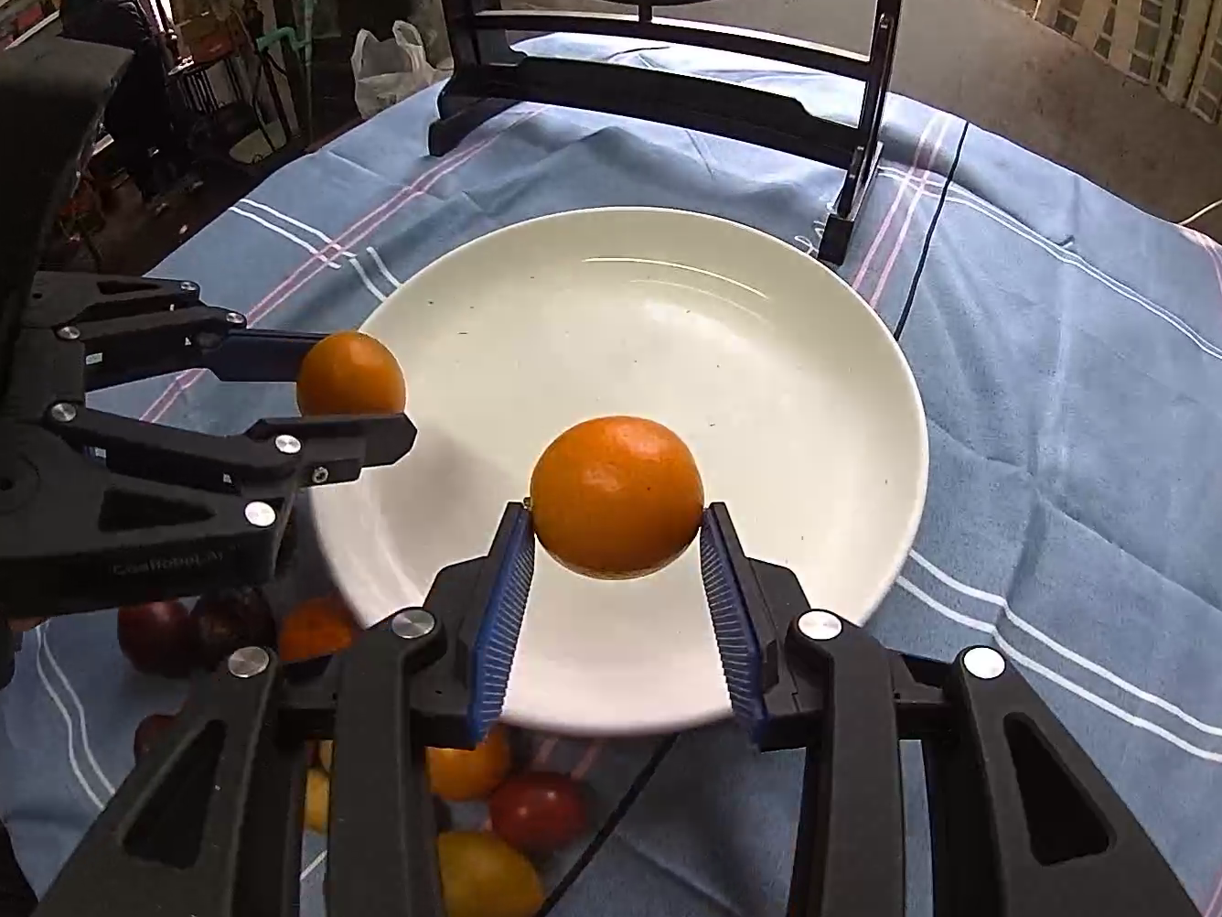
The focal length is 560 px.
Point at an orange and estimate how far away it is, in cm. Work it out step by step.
Location: (616, 498)
Edge pixels: (531, 513), (701, 481)
Size in the image = √((701 − 531)² + (513 − 481)²) = 173 px
Actual size ≈ 3.7 cm
Distance from the camera = focal length × actual size / size in the image = 560 × 3.7 / 173 = 12.0 cm
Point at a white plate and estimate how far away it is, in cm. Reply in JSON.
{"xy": [698, 325], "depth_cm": 27.9}
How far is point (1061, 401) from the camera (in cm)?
24.2
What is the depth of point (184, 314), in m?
0.14
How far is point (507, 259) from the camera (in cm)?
29.6
